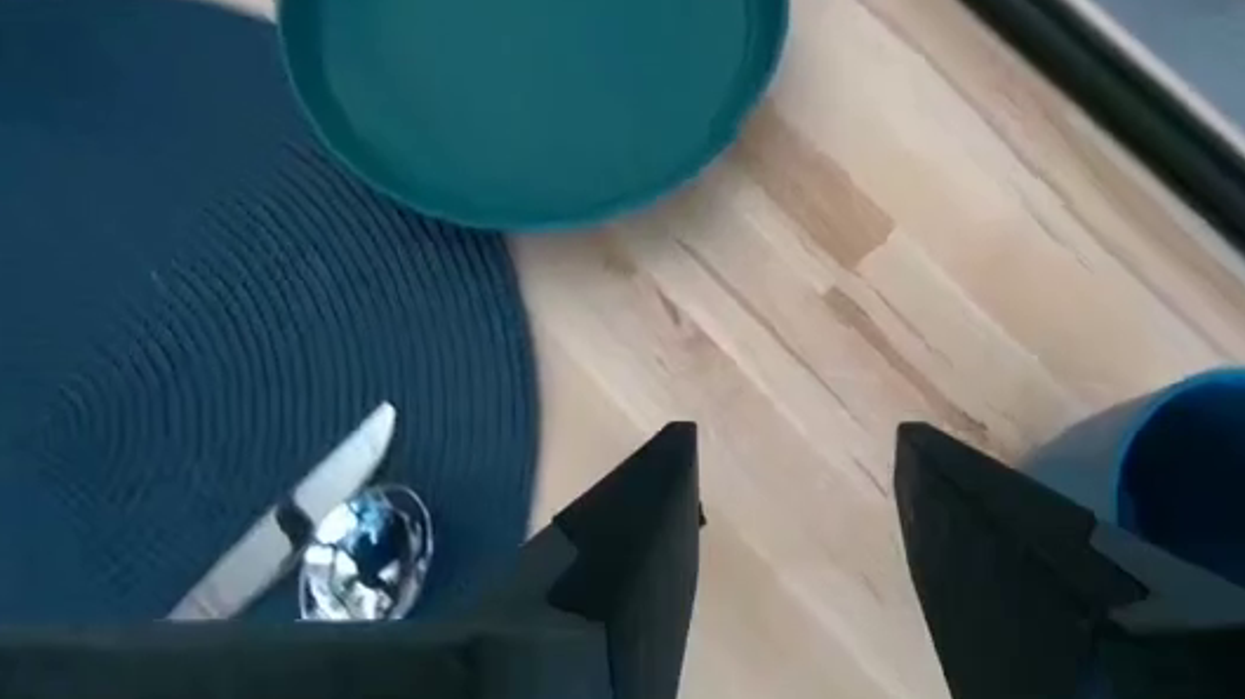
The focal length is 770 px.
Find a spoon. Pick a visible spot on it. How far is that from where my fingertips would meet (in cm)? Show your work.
Where the fingertips would meet: pixel (806, 460), depth ≈ 10.9 cm
Spoon: pixel (368, 554), depth ≈ 25.1 cm
Forward = object depth − fingertip depth = 25.1 − 10.9 = 14.2 cm
Right of the fingertips ≈ -13.0 cm
Down from the fingertips ≈ 5.5 cm
Distance = √(forward² + right² + down²) = √(14.2² + (-13.0)² + 5.5²) = 20.0 cm
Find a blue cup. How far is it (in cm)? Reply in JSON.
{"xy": [1232, 467], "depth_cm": 24.7}
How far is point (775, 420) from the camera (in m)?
0.301
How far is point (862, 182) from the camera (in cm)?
32.4
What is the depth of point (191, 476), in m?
0.285
